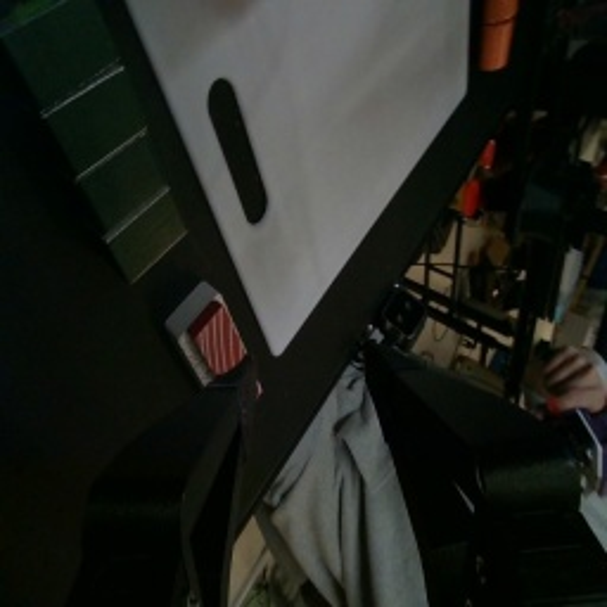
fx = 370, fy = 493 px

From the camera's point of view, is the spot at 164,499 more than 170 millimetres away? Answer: nope
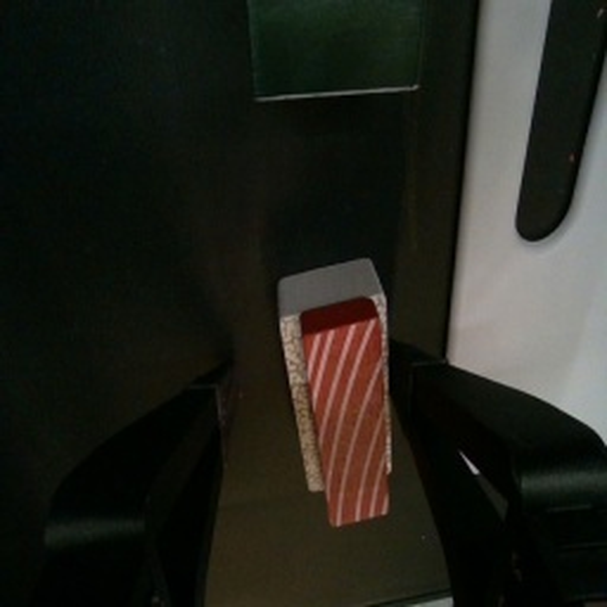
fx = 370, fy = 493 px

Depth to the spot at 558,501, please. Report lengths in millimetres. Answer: 72 millimetres
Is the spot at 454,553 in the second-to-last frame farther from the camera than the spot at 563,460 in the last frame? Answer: yep
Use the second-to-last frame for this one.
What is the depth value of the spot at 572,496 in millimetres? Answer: 72 millimetres
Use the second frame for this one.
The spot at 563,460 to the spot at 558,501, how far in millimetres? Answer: 6 millimetres
